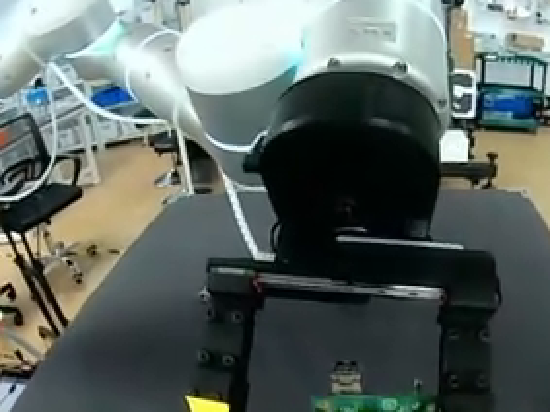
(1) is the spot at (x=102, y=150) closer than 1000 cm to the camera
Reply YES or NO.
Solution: YES
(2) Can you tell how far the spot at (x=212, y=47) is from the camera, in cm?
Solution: 29.9 cm
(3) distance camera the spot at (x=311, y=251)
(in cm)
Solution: 18.3 cm
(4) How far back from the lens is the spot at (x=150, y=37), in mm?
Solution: 473 mm
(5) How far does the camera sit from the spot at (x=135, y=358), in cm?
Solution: 43.1 cm
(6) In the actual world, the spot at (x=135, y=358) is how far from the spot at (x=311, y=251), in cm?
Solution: 34.2 cm
